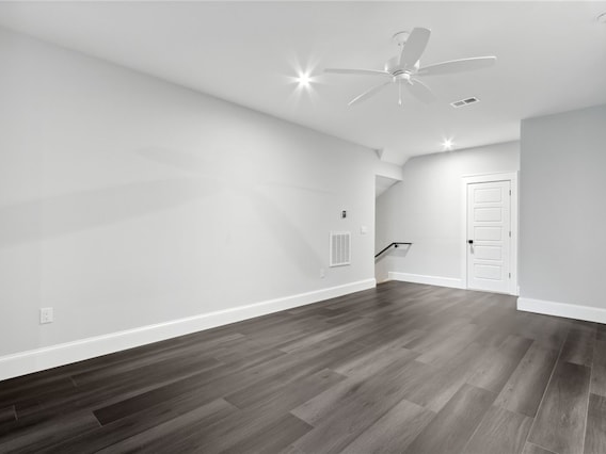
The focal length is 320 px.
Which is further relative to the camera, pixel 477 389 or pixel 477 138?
pixel 477 138

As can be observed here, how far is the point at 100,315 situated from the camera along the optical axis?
9.96 ft

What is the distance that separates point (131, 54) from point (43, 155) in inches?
46.2

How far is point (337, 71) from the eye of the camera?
2.54m

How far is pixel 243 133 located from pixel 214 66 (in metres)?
1.08

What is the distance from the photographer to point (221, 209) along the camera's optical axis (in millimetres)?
3943

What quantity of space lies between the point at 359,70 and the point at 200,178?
7.04 ft

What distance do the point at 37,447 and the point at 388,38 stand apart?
3573 mm

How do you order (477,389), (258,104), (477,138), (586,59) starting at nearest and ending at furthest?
(477,389)
(586,59)
(258,104)
(477,138)

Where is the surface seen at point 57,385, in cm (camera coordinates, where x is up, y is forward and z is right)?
(-119, 247, -185)

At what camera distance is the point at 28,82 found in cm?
271

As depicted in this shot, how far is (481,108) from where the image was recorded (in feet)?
13.6

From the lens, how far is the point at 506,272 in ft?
18.8

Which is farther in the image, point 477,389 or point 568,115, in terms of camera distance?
point 568,115

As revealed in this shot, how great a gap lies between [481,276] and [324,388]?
16.0ft

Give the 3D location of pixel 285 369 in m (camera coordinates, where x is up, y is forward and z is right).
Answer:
(-1.20, 2.71, -0.15)

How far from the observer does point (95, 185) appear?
9.93 ft

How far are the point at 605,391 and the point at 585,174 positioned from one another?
2975 mm

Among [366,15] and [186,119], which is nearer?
[366,15]

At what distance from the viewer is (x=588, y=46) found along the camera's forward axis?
2.67 meters

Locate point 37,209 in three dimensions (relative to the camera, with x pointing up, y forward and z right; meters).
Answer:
(0.15, 2.73, -2.20)

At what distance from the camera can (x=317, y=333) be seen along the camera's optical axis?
11.9ft

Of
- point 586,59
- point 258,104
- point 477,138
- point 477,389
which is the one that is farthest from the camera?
point 477,138
